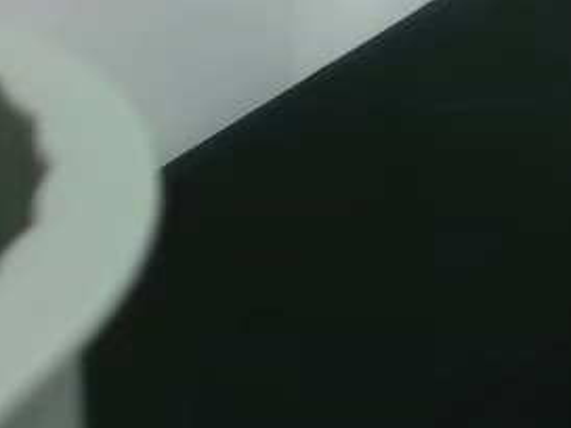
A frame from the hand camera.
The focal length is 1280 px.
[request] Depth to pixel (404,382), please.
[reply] 42.2 cm
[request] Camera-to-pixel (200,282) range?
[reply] 47.1 cm
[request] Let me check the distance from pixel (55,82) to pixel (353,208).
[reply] 38.3 cm
